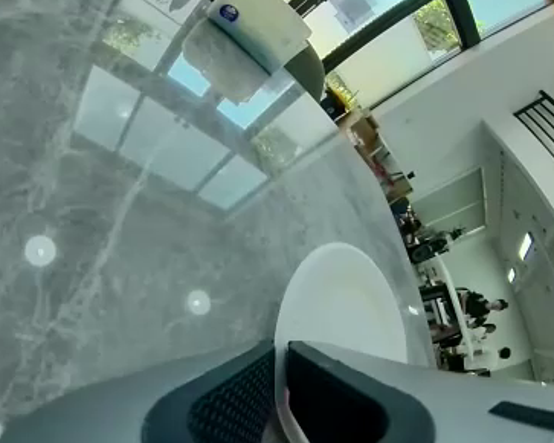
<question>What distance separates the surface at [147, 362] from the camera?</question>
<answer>67 mm</answer>
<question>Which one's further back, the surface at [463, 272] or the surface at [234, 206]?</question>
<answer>The surface at [463, 272]</answer>
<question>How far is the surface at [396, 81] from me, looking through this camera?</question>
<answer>2803 mm</answer>
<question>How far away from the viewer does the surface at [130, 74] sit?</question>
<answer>118 mm</answer>
